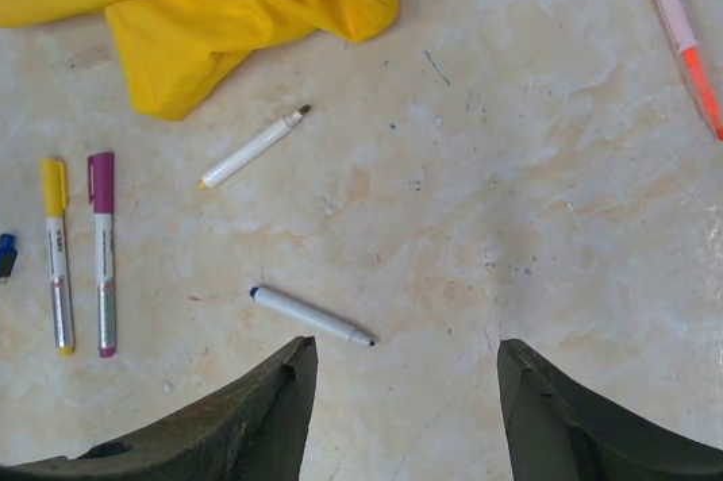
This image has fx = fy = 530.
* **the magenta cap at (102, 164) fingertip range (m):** 0.304
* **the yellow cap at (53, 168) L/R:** left
